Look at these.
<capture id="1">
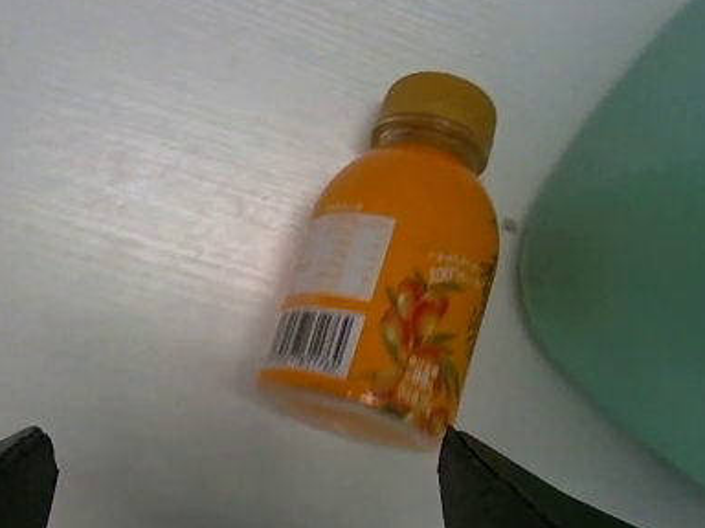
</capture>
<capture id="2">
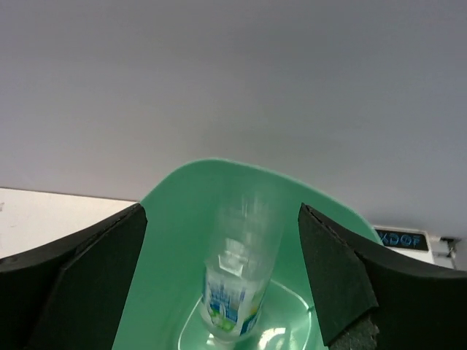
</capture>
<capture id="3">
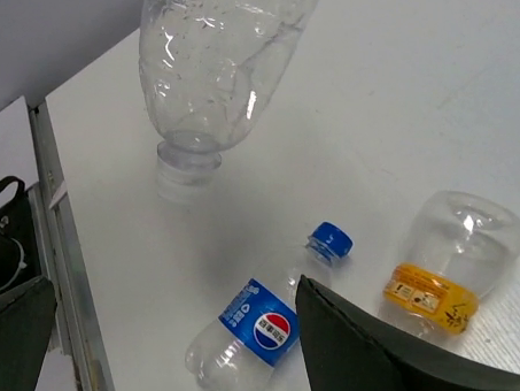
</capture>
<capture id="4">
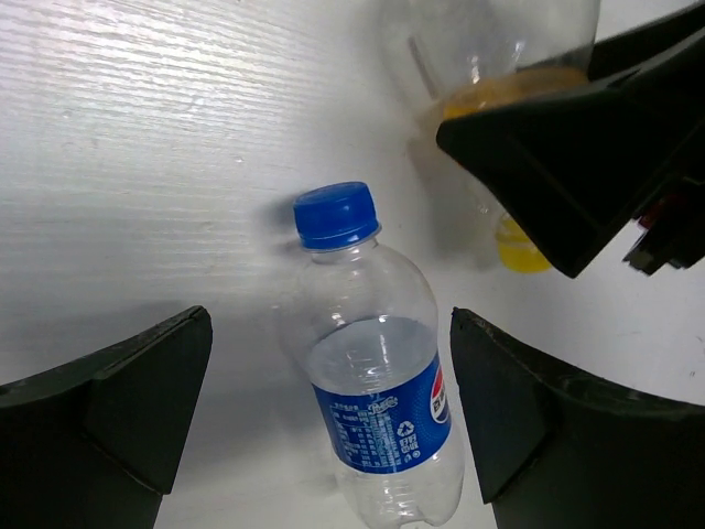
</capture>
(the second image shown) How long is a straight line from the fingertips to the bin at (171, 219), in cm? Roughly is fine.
~16 cm.
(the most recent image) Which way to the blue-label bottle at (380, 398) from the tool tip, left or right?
Right.
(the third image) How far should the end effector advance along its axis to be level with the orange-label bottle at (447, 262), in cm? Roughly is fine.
~10 cm.
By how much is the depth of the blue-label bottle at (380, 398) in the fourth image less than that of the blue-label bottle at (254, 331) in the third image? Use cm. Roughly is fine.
16 cm.
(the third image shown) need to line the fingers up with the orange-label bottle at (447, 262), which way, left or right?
Right.
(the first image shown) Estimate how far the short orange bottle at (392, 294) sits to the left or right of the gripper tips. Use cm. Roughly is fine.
Right by 4 cm.
